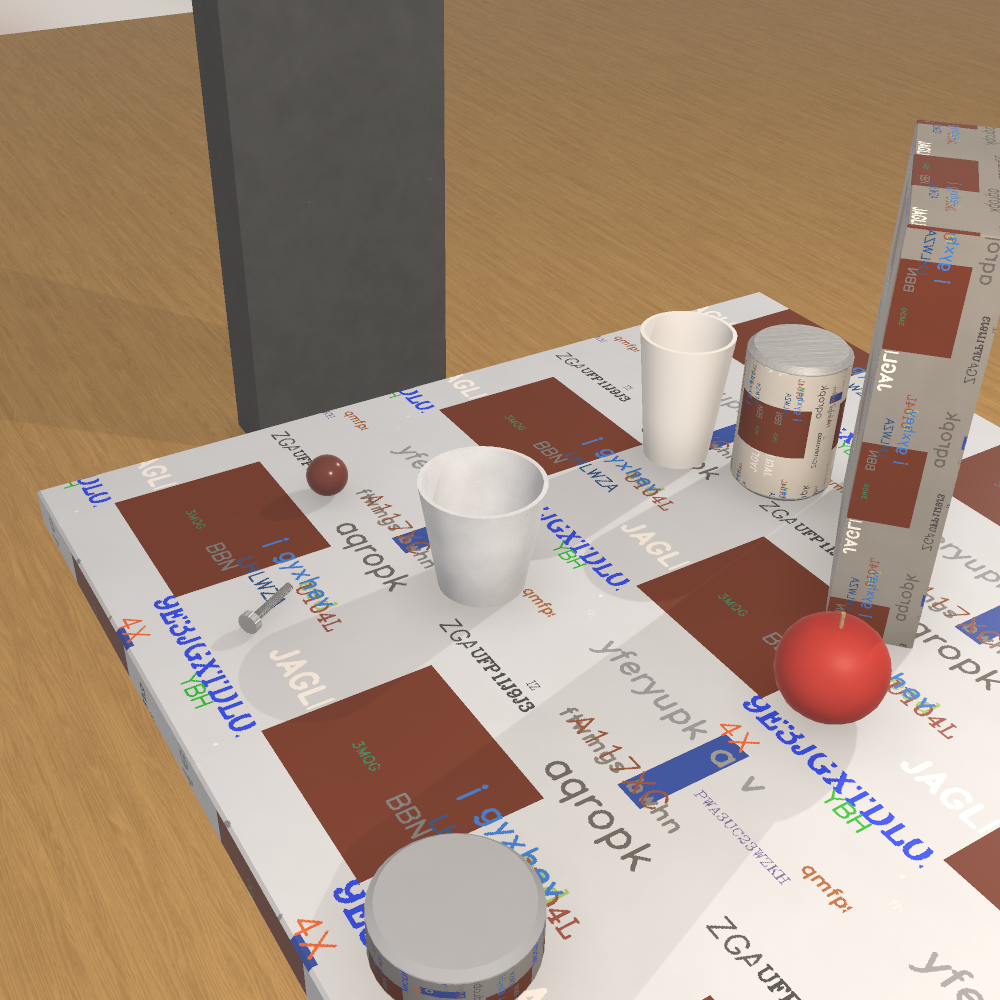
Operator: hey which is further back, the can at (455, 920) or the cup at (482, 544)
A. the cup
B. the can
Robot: A. the cup
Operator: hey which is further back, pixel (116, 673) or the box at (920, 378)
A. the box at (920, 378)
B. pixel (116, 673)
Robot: B. pixel (116, 673)
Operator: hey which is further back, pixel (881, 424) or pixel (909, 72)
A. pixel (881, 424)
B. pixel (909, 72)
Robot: B. pixel (909, 72)
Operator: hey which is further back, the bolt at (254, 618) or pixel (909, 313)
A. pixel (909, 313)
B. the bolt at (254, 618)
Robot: B. the bolt at (254, 618)
